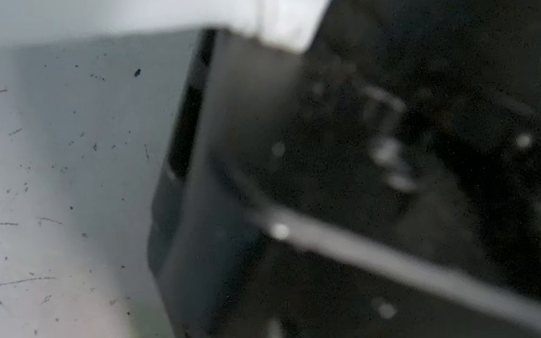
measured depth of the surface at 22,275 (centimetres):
14.1
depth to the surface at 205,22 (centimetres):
5.2
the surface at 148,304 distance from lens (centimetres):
14.1
